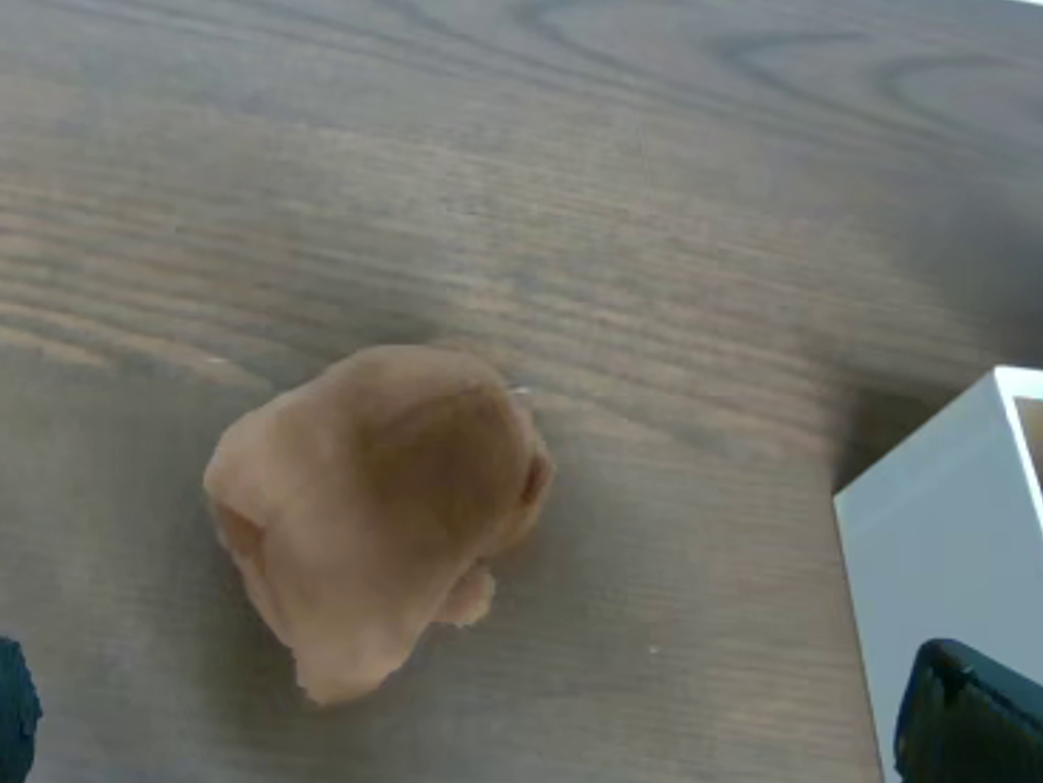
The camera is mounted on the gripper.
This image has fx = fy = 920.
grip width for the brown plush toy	3.8 inches
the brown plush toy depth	10.0 inches
